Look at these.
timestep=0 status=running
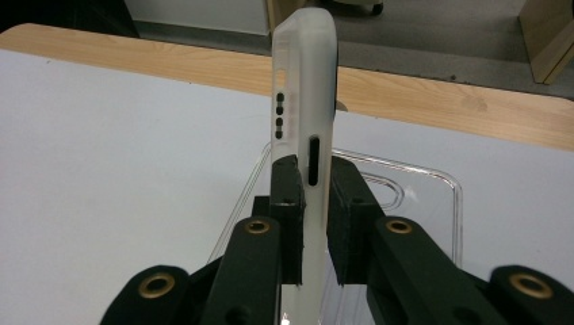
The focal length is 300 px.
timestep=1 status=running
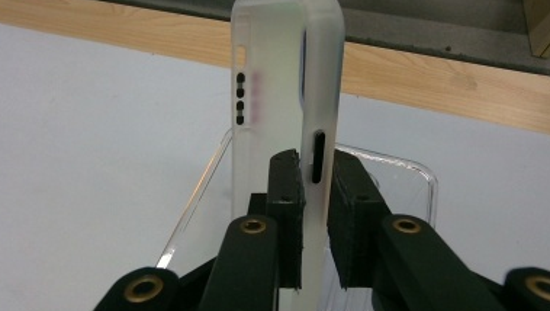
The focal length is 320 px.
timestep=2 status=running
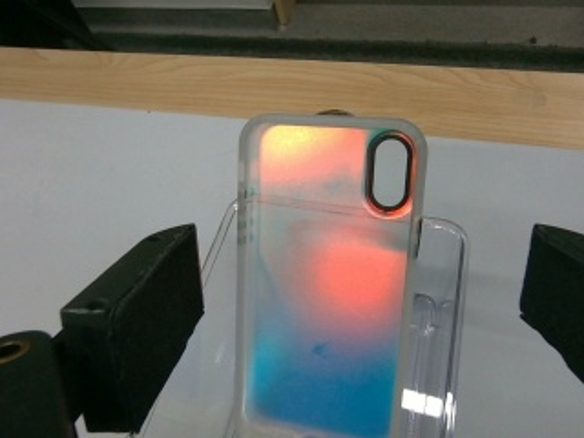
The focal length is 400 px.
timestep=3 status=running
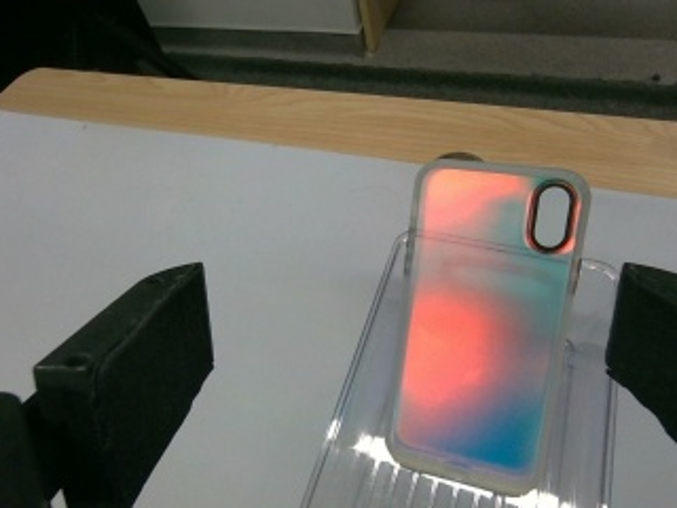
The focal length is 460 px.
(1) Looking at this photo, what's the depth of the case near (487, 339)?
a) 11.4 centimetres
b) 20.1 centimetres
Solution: b
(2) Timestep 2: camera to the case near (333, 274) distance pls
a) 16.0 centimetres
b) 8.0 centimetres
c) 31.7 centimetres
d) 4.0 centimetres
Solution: a
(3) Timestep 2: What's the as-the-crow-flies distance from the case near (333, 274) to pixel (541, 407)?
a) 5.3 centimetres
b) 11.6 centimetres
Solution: b
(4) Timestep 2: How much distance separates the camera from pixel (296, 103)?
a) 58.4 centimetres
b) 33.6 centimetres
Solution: b
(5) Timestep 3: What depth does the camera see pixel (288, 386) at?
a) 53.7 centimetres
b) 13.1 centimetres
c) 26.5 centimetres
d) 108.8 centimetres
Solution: c
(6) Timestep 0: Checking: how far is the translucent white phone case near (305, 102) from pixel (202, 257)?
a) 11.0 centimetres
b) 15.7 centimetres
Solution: b
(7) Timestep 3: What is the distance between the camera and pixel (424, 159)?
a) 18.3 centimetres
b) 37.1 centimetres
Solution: b
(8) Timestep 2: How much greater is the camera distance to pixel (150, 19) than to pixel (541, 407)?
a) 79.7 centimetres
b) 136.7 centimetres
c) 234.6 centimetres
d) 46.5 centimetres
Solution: b
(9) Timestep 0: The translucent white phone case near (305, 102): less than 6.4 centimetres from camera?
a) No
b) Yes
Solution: a
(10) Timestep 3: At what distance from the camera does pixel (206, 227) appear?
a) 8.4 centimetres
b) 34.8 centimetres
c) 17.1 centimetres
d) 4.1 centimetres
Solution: b
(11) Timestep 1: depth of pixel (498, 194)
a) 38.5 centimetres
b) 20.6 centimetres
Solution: b
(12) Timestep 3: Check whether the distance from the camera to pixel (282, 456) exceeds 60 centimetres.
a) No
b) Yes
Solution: a
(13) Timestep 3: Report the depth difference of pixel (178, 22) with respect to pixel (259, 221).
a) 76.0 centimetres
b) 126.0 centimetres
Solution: b
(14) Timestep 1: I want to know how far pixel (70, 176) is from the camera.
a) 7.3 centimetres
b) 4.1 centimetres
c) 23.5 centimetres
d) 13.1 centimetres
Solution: c
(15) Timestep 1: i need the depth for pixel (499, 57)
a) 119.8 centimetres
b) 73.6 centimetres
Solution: a
